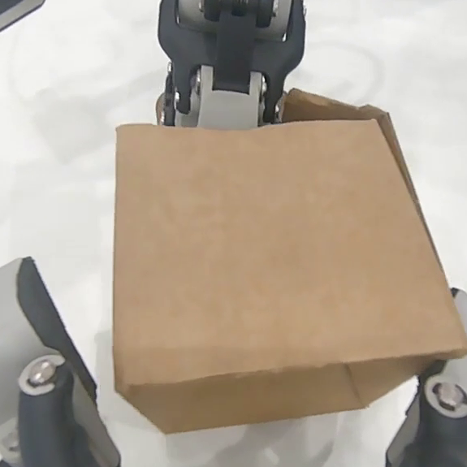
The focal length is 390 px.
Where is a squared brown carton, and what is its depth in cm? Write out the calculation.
Location: (271, 261)
Endpoints: (114, 280), (442, 271)
Size in the image = sqrt((442 - 114)**2 + (280 - 271)**2) = 328 px
True size ~ 7.9 cm
Depth = focal length * true size / size in the image = 390 * 7.9 / 328 = 9.4 cm
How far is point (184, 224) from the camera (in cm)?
9.6
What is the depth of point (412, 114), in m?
0.24
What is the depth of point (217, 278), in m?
0.09
